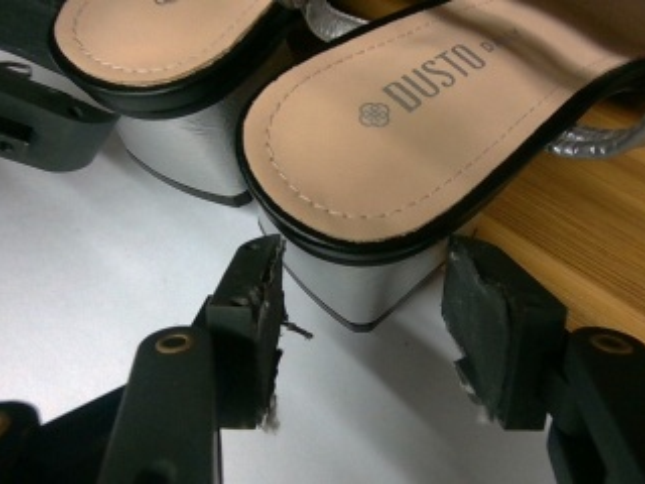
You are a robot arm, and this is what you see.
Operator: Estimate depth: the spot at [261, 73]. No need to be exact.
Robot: 11 cm
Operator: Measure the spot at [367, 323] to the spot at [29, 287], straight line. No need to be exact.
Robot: 12 cm
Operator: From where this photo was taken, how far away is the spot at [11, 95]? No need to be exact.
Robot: 10 cm
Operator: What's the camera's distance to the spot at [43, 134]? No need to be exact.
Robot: 11 cm
